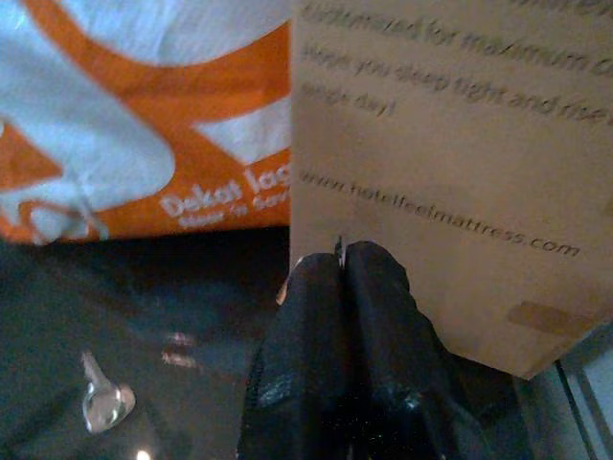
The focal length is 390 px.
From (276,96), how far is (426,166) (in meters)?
0.09

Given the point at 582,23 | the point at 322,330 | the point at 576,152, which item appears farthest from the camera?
the point at 576,152

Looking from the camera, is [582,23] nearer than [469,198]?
Yes

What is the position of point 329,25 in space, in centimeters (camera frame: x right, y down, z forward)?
(0.7, -6.4, 12.5)

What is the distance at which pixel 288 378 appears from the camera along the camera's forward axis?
0.06 metres

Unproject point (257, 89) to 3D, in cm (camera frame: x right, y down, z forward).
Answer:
(-2.6, -7.0, 20.0)

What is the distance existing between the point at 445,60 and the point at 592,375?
0.833ft

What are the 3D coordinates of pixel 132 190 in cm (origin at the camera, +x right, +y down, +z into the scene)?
(-11.1, -2.2, 24.7)

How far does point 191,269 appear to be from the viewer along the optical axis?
29.2 cm

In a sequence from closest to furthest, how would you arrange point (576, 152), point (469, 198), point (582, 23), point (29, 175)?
point (582, 23) < point (576, 152) < point (469, 198) < point (29, 175)

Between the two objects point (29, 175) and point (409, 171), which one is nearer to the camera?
point (409, 171)

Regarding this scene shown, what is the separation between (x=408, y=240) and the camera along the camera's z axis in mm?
185

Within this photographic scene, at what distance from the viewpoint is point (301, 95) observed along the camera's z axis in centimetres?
14.9

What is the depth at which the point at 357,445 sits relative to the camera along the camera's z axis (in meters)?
0.06

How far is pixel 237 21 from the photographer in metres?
0.17

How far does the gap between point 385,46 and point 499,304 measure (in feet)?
0.47

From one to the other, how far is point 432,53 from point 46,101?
19.3cm

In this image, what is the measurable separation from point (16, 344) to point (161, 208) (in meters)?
0.13

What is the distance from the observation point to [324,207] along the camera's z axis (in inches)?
7.55

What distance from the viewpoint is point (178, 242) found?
1.002ft

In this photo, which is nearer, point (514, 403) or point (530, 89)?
point (530, 89)

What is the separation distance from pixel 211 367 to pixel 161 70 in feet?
0.58

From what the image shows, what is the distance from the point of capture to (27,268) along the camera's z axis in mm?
287
